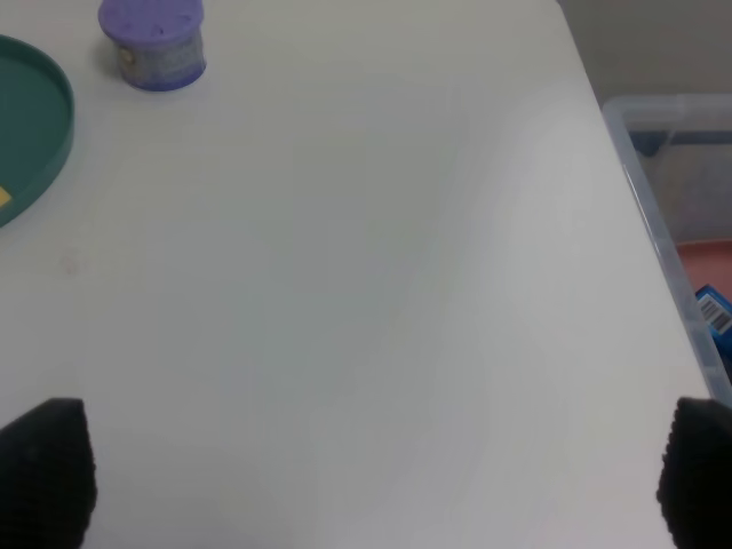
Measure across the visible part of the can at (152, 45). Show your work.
Real size ≈ 6.2 cm
Edge pixels: (116, 45), (201, 45)
Apparent size = 201 − 116 = 85 px
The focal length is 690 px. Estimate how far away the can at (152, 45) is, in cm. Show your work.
Distance = focal length × real size / apparent size = 690 × 6.2 / 85 = 50.3 cm
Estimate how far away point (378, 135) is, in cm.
51.9
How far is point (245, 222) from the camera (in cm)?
46.6
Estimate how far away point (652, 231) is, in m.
0.469
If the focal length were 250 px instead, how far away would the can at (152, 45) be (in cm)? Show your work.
Distance = focal length × real size / apparent size = 250 × 6.2 / 85 = 18.2 cm
